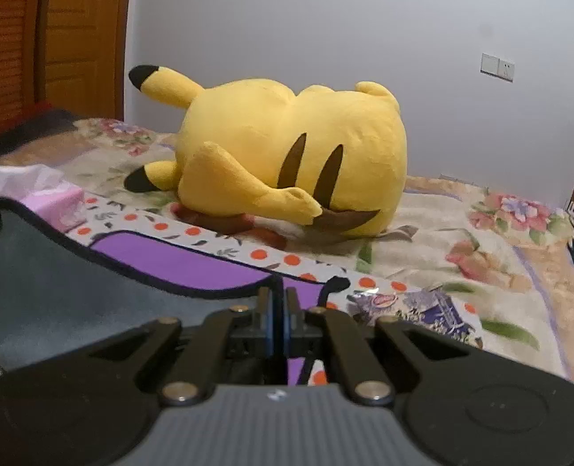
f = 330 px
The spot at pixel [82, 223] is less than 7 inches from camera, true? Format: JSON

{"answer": false}

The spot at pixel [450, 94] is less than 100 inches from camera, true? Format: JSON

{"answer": true}

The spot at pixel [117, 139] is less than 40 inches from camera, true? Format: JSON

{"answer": true}

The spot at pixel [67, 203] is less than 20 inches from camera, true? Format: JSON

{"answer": true}

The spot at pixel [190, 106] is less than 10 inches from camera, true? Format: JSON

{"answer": false}

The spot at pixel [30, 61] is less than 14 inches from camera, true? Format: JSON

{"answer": false}

